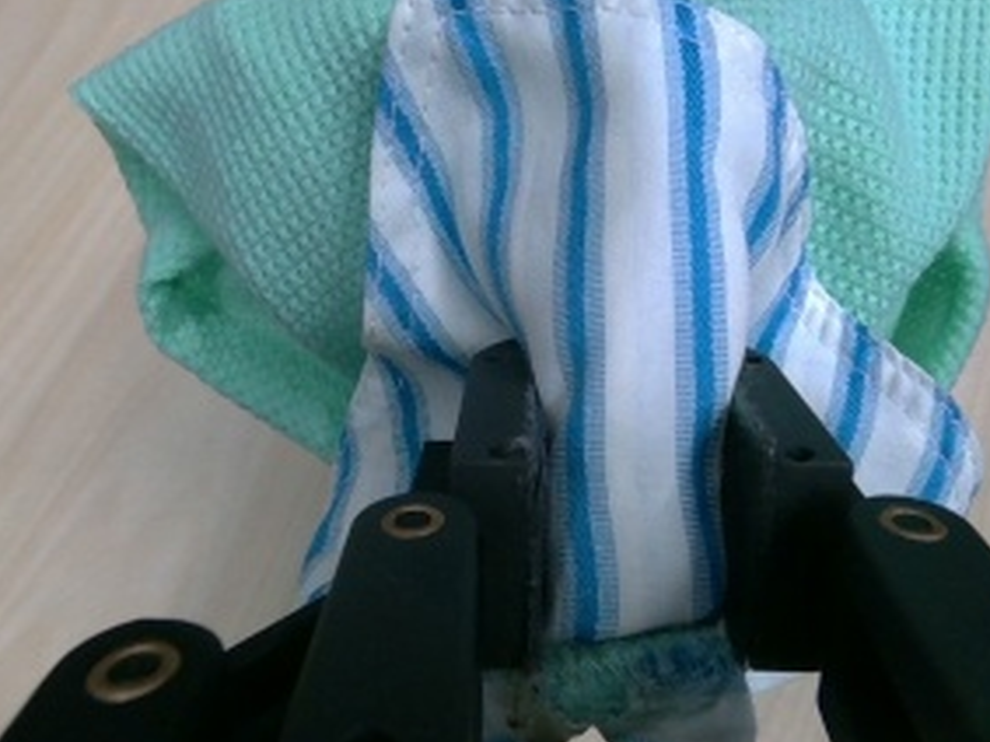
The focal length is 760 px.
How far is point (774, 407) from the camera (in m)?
0.082
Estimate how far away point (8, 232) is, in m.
0.229
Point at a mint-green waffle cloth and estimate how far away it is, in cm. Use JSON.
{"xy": [232, 103], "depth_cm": 10.3}
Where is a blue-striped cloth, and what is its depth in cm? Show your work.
Pixel: (592, 187)
Edge pixels: (624, 635), (720, 16)
Apparent size = sqrt((720 - 624)**2 + (635 - 16)**2) = 626 px
Actual size ~ 7.1 cm
Distance from the camera = focal length * actual size / apparent size = 760 * 7.1 / 626 = 8.6 cm
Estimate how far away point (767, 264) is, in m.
0.095
